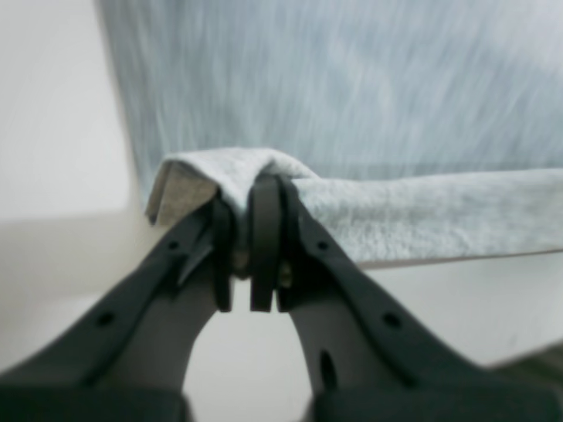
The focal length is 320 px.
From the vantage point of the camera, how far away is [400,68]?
0.691 ft

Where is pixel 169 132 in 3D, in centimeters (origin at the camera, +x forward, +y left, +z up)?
(17.4, 6.3, 4.4)

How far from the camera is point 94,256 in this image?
172 mm

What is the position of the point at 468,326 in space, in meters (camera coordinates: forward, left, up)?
(0.246, -0.137, -0.086)

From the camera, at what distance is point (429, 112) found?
0.728ft

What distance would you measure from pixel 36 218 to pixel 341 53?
199 millimetres

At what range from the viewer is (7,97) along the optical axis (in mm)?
154

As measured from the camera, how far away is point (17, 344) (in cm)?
16.4

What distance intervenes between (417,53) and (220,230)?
19.1 centimetres

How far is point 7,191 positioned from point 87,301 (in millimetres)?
73

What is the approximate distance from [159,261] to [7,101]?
155 mm

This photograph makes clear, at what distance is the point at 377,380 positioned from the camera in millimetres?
58

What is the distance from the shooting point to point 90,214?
169mm

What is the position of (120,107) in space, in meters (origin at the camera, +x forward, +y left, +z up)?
(0.167, 0.088, 0.056)

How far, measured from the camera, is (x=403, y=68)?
0.21 metres

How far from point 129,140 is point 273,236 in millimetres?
119

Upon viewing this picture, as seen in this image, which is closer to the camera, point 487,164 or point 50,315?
point 50,315

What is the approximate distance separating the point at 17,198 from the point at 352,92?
0.661 ft

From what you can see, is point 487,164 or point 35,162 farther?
point 487,164

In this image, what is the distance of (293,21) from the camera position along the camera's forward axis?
0.18 m
